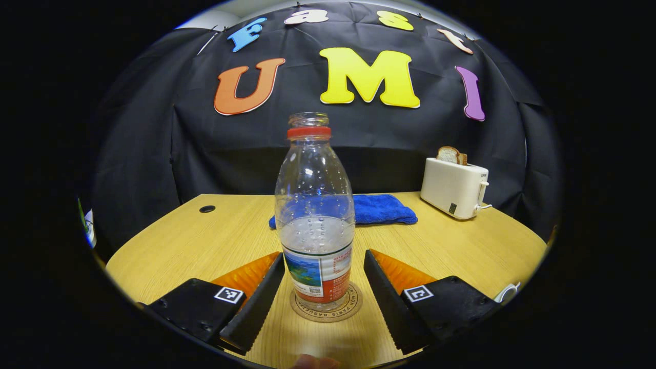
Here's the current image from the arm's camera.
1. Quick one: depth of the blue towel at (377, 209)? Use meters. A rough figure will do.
Depth: 0.37 meters.
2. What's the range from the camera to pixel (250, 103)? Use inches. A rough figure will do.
Estimated at 17 inches.
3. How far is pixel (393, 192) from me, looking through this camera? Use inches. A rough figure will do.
Roughly 21 inches from the viewpoint.
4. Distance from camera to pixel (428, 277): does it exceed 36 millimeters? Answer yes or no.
Yes
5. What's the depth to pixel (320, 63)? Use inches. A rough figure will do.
Depth: 16 inches.
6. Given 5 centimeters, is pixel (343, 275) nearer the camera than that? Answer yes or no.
No
